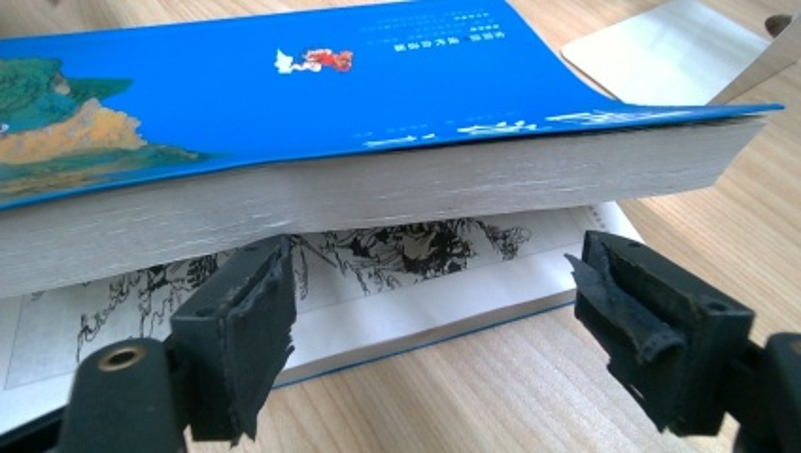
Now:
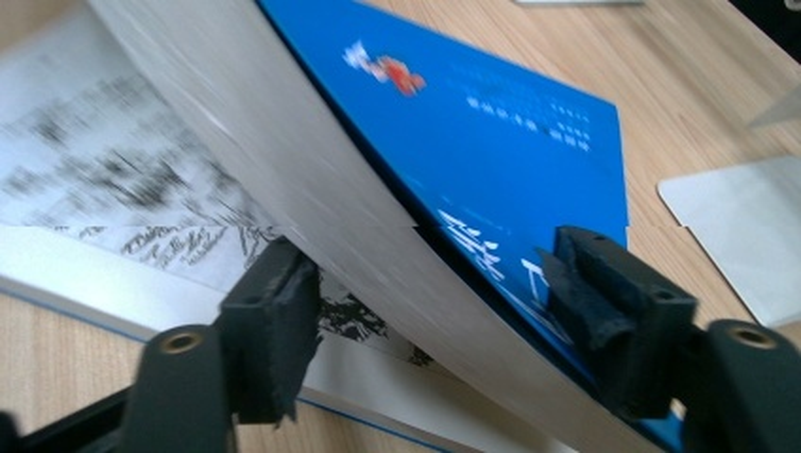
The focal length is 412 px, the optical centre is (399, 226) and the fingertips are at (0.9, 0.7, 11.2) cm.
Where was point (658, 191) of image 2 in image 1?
[563, 55]
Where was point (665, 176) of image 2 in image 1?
[567, 41]
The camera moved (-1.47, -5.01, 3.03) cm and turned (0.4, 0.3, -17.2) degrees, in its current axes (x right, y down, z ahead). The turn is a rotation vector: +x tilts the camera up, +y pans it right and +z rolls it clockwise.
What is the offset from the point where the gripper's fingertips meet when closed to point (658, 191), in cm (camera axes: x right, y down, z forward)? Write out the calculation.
Match in image 1: (563, 55)
Lens distortion: small
Without the rotation = (563, 55) rotated by (-0.4, -0.3, 17.2) degrees = (603, 114)
Disparity in y = 114 - 191 = -77 px
Pixels from centre = 114 - 226 = -112 px
Depth = (focal length × move down - pixels from centre × move ahead) / disparity = (412 × (-5.01) - (-112) × 3.03) / (-77) = (-2064.12 - (-339.36)) / (-77) = -1724.76 / (-77) = 22.4 cm
Right of the camera = (x - centre x) × depth / focal length = (658 - 399) × 22.4 / 412 = 14.1 cm
Down from the camera = (y - centre y) × depth / focal length = (191 - 226) × 22.4 / 412 = -1.9 cm
From the fingertips = (right, down, depth) - fingertips = (14.1, -1.9, 22.4) - (0.9, 0.7, 11.2) = (13.2, -2.6, 11.2) cm
Would the fingertips close on that exact spot? no
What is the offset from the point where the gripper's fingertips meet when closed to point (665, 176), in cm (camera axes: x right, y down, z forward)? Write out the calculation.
Match in image 1: (567, 41)
Lens distortion: small
Without the rotation = (567, 41) rotated by (-0.4, -0.3, 17.2) degrees = (611, 102)
Disparity in y = 102 - 176 = -74 px
Pixels from centre = 102 - 226 = -124 px
Depth = (focal length × move down - pixels from centre × move ahead) / disparity = (412 × (-5.01) - (-124) × 3.03) / (-74) = (-2064.12 - (-375.72)) / (-74) = -1688.4 / (-74) = 22.8 cm
Right of the camera ≈ 14.9 cm
Down from the camera ≈ -2.8 cm
From the fingertips = (right, down, depth) - fingertips = (14.9, -2.8, 22.8) - (0.9, 0.7, 11.2) = (14.0, -3.5, 11.6) cm
Would the fingertips close on that exact spot? no
